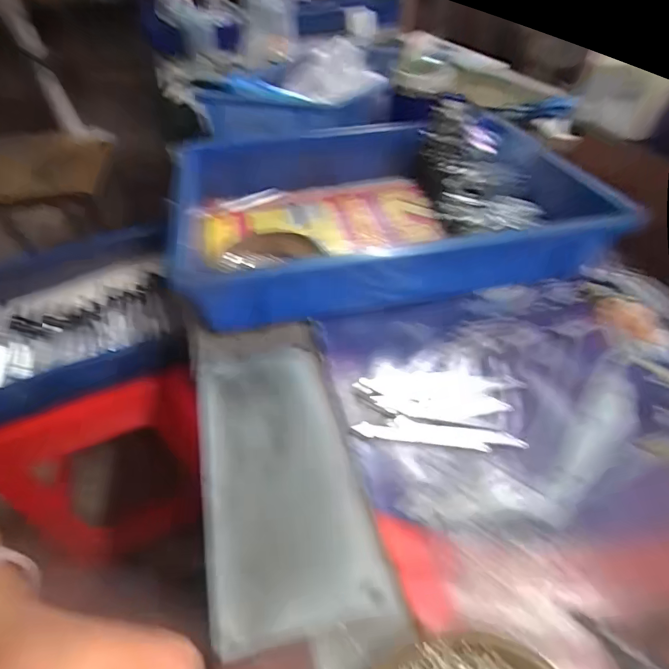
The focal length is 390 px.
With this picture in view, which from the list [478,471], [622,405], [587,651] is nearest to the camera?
[587,651]

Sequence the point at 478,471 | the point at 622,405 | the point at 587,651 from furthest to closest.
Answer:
the point at 622,405, the point at 478,471, the point at 587,651

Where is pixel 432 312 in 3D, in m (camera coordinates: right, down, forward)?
(0.097, -0.022, 0.381)

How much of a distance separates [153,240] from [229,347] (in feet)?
1.38

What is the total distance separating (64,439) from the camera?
1.734 ft

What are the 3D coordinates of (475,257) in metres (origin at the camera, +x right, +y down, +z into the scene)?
(0.128, -0.070, 0.350)

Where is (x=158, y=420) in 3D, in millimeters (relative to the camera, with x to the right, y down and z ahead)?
(-268, 132, 588)

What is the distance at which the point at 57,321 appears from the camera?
51.6 cm

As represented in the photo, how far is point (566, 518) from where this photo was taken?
25.2cm

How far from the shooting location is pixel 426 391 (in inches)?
12.40

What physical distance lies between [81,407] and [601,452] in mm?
585

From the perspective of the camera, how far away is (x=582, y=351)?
349 mm

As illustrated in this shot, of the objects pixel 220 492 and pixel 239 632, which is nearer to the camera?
pixel 239 632

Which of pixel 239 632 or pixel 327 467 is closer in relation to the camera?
pixel 239 632

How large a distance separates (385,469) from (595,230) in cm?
29.2

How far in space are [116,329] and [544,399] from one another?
51.4 centimetres

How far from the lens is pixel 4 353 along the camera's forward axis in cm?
49.5

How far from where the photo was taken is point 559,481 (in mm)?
269

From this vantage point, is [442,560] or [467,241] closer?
[442,560]

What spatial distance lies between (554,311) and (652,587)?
0.773 feet

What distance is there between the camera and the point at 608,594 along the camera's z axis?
0.22 m

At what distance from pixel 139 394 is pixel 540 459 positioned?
0.51 metres

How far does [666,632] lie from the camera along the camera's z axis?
0.683 feet
